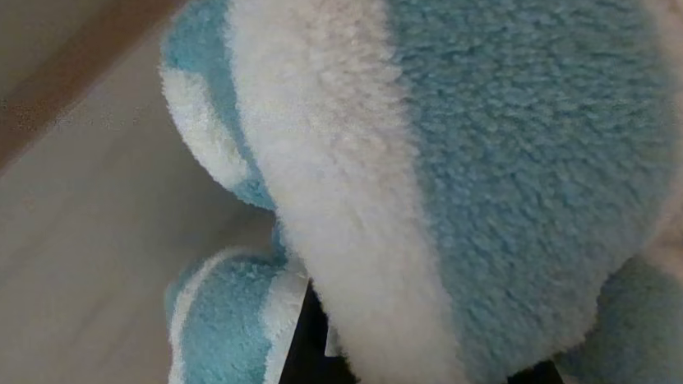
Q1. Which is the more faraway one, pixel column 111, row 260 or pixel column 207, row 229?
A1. Pixel column 207, row 229.

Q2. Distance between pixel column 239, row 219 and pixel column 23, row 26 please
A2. 9.8 cm.

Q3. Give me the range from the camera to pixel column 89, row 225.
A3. 15.0 cm.

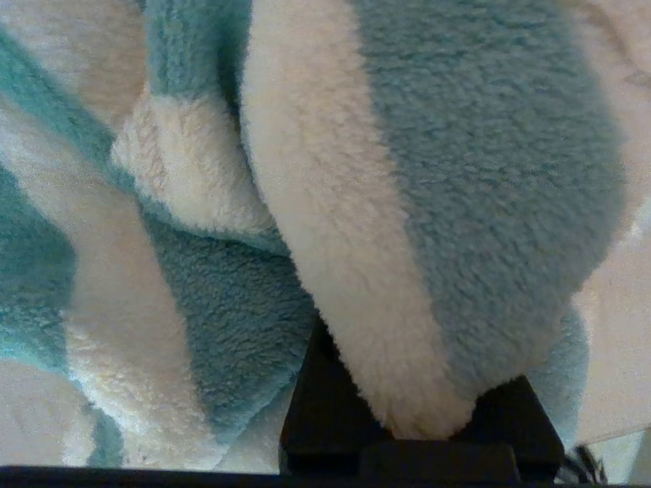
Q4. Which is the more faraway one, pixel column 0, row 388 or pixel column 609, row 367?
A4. Pixel column 609, row 367.

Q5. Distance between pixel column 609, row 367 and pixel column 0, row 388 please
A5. 23.6 cm.

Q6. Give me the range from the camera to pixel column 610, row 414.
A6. 19.7 cm.

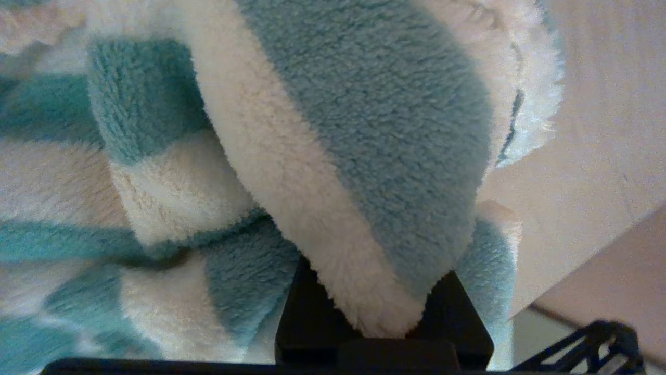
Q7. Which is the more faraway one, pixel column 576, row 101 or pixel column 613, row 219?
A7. Pixel column 613, row 219.

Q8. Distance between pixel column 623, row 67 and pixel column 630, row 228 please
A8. 13.4 cm.

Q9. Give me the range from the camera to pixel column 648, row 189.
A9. 28.0 cm.

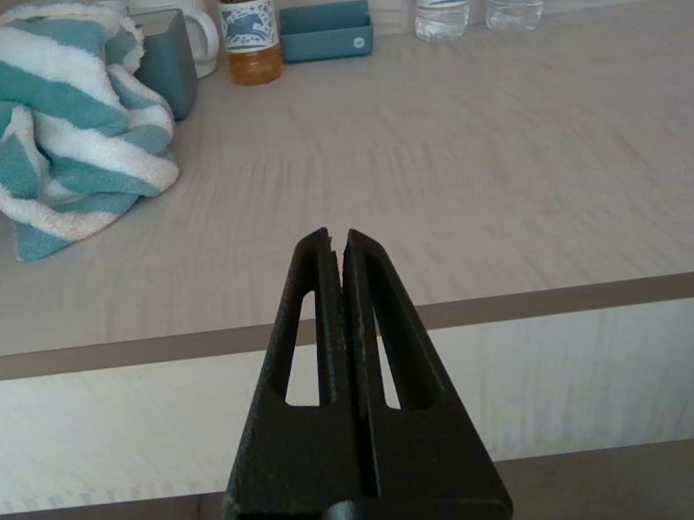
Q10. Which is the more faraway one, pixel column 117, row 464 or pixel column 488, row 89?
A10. Pixel column 488, row 89.

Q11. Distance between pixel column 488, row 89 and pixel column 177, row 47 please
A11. 30.8 cm.

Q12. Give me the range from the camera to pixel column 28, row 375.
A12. 28.8 cm.

